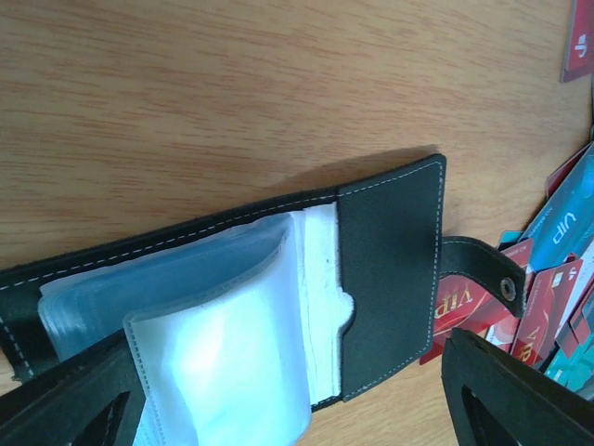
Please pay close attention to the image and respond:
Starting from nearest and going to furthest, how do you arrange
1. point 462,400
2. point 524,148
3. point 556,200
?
point 462,400 < point 524,148 < point 556,200

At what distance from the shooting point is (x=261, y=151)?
0.11 meters

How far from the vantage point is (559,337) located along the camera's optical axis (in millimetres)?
293

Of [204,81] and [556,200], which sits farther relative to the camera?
[556,200]

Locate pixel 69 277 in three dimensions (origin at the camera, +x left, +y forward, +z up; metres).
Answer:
(0.055, 0.088, -0.014)

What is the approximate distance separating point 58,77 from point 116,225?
0.123 feet

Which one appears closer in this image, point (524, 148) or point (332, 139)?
point (332, 139)

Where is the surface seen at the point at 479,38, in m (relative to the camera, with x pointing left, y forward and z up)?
(-0.073, 0.142, 0.072)

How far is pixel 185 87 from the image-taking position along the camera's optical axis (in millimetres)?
94

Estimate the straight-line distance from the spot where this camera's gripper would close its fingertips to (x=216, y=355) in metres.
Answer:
0.03

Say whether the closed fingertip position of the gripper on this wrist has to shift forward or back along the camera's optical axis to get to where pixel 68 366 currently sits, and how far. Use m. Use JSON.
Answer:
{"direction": "back", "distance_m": 0.024}

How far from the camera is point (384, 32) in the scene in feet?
0.39

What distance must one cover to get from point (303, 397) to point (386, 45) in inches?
5.33

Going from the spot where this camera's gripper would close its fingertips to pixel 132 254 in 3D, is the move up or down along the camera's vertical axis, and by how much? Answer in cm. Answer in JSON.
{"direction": "up", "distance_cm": 2.5}

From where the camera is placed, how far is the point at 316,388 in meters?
0.15

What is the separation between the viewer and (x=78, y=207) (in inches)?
3.58

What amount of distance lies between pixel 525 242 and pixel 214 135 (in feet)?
0.63

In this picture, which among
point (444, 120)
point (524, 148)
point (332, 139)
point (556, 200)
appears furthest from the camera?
point (556, 200)

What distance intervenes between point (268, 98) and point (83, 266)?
0.07m

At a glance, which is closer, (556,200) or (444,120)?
(444,120)

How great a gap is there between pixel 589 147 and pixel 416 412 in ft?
0.61

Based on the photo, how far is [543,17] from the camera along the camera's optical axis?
0.514ft

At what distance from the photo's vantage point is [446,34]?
133mm

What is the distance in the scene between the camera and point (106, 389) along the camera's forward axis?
80 millimetres

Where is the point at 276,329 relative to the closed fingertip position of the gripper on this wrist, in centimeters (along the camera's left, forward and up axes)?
(0.7, 2.5, -0.2)

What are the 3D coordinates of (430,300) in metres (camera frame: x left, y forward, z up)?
(-0.065, 0.173, -0.038)

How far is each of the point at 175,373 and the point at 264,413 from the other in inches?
1.81
